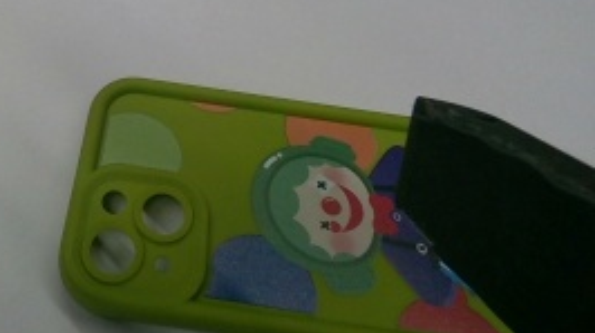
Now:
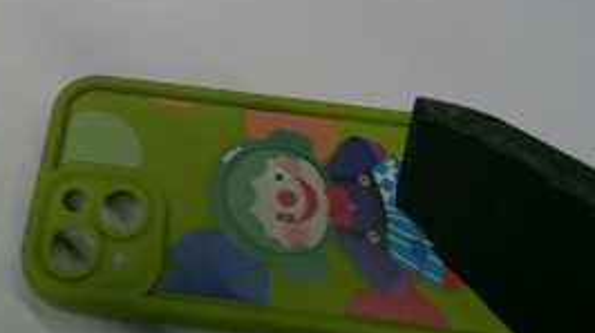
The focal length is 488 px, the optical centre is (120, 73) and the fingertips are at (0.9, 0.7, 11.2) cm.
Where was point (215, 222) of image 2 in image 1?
[258, 228]
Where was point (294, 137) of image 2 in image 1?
[336, 145]
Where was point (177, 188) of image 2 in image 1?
[219, 193]
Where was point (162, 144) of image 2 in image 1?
[201, 148]
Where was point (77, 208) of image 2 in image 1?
[116, 211]
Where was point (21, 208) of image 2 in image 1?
[58, 209]
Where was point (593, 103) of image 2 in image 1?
out of view
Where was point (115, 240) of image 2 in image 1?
[156, 244]
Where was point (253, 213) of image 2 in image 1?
[297, 220]
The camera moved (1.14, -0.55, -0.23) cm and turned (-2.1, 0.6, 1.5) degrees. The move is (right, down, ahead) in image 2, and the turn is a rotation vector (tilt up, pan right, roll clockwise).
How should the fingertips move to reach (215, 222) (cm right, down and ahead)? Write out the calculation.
Match in image 1: (258, 228)
Lens distortion: small
Without the rotation = (258, 228) rotated by (2.1, -0.6, -1.5) degrees = (255, 205)
Disparity in x = 255 − 215 = 40 px
Pixels from centre = 255 − 120 = 135 px
Depth = (focal length × move right − pixels from centre × move ahead) / disparity = (488 × 1.14 − 135 × (-0.23)) / 40 = (556.32 − (-31.05)) / 40 = 587.37 / 40 = 14.7 cm
Right of the camera = (x − centre x) × depth / focal length = (215 − 120) × 14.7 / 488 = 2.9 cm
Down from the camera = (y − centre y) × depth / focal length = (222 − 73) × 14.7 / 488 = 4.5 cm
From the fingertips = (right, down, depth) − fingertips = (2.9, 4.5, 14.7) − (0.9, 0.7, 11.2) = (2.0, 3.8, 3.5) cm
If I closed now, would that point be between the fingertips? no
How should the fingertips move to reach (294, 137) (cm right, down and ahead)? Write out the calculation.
Match in image 1: (336, 145)
Lens distortion: small
Without the rotation = (336, 145) rotated by (2.1, -0.6, -1.5) degrees = (331, 121)
Disparity in x = 331 − 294 = 37 px
Pixels from centre = 331 − 120 = 211 px
Depth = (focal length × move right − pixels from centre × move ahead) / disparity = (488 × 1.14 − 211 × (-0.23)) / 37 = (556.32 − (-48.53)) / 37 = 604.85 / 37 = 16.3 cm
Right of the camera = (x − centre x) × depth / focal length = (294 − 120) × 16.3 / 488 = 5.8 cm
Down from the camera = (y − centre y) × depth / focal length = (137 − 73) × 16.3 / 488 = 2.1 cm
From the fingertips = (right, down, depth) − fingertips = (5.8, 2.1, 16.3) − (0.9, 0.7, 11.2) = (4.9, 1.4, 5.1) cm
If I closed now, would that point be between the fingertips? no
